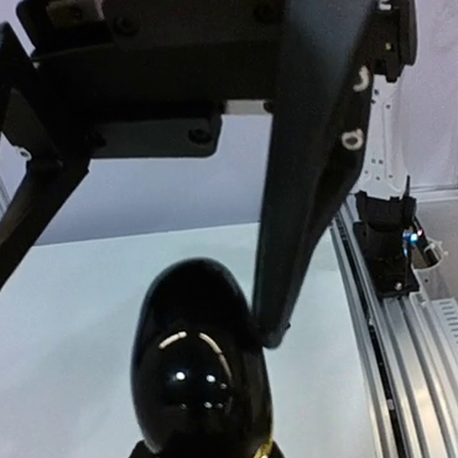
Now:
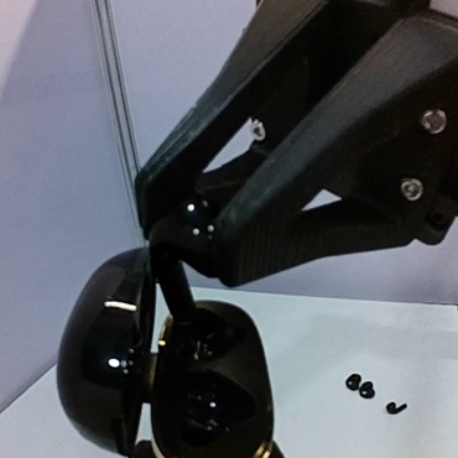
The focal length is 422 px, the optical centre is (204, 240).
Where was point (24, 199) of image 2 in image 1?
out of view
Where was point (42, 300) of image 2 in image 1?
out of view
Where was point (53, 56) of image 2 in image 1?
out of view
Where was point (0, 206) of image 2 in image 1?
out of view
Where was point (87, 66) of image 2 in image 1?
out of view
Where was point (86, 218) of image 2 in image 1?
out of view
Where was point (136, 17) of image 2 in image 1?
out of view
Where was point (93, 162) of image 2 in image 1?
out of view
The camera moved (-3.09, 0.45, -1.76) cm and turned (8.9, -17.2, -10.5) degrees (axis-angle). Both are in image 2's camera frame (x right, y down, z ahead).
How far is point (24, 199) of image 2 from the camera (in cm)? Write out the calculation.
Match in image 1: out of view, so can't triangulate
Estimated depth ~ 69.5 cm
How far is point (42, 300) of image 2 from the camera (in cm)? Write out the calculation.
Match in image 1: out of view, so can't triangulate
Estimated depth ~ 73.9 cm
